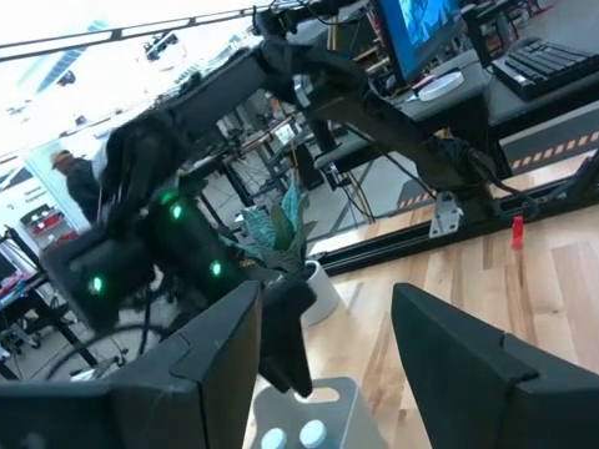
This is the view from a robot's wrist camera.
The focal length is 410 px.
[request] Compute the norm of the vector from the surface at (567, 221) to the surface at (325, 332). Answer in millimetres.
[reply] It's about 387 mm.
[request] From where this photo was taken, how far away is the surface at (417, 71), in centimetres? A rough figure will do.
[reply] 89 cm.
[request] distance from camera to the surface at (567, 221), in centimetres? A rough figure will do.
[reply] Roughly 57 cm from the viewpoint.
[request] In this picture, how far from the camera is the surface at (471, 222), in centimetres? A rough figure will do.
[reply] Close to 66 cm.
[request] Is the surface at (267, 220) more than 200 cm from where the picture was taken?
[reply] no
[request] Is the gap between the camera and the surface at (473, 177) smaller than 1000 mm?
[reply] yes
